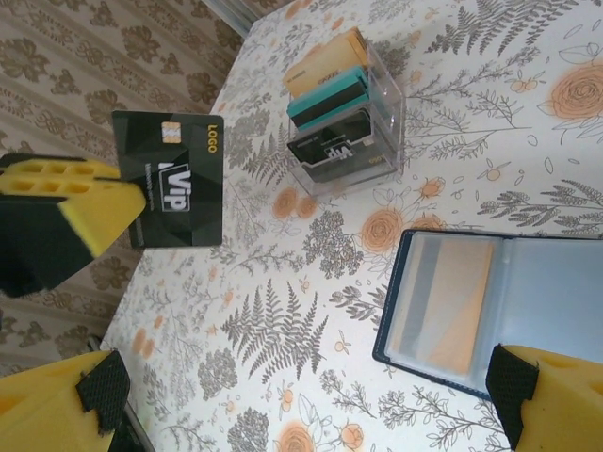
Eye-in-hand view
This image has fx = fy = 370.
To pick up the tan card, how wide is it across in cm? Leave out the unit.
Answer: 5.7
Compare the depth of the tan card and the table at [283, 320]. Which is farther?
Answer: table
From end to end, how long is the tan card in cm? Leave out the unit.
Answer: 8.8
